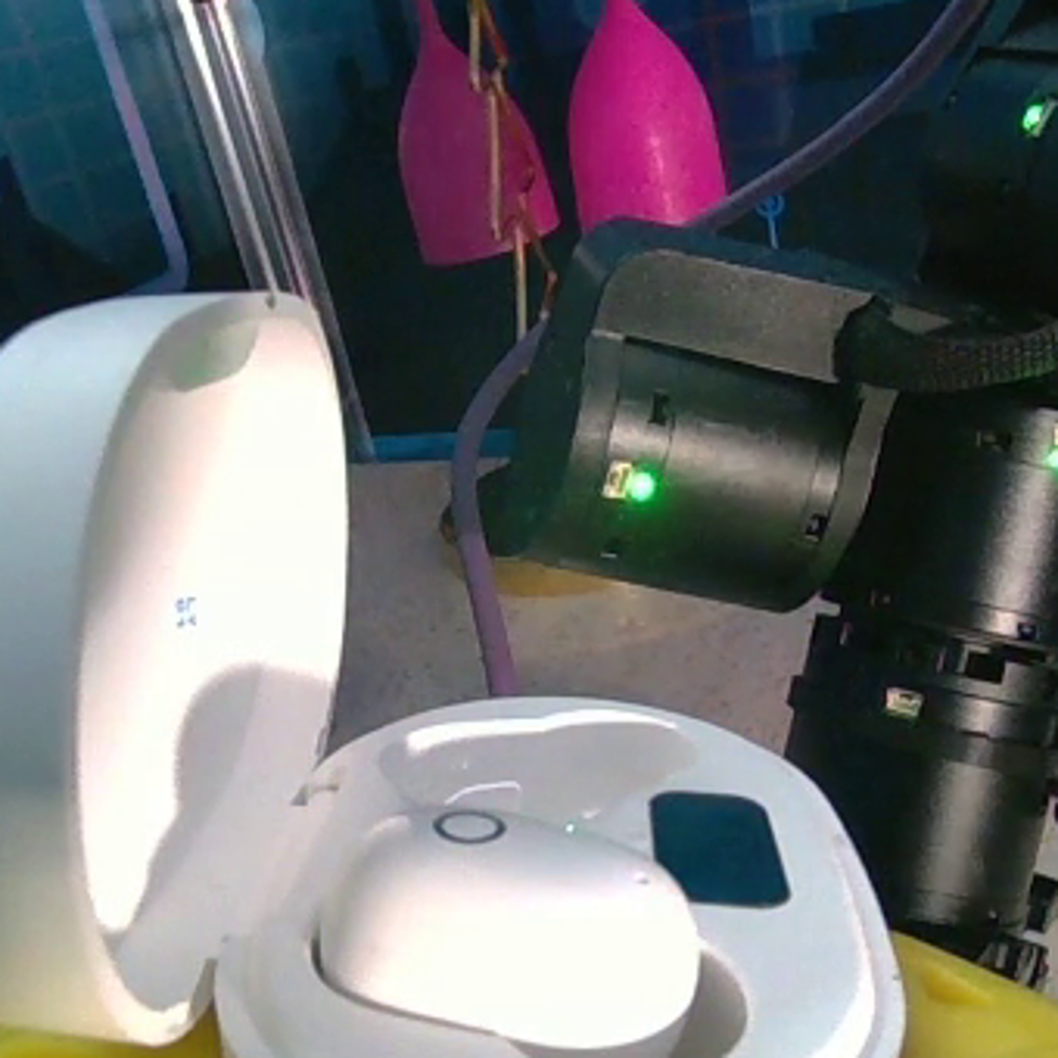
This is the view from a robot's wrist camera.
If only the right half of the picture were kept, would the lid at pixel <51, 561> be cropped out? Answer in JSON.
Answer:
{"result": "yes"}
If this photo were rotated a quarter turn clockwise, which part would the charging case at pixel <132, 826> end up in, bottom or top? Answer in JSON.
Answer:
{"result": "top"}
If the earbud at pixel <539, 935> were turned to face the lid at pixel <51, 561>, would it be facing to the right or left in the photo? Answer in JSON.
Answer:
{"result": "left"}
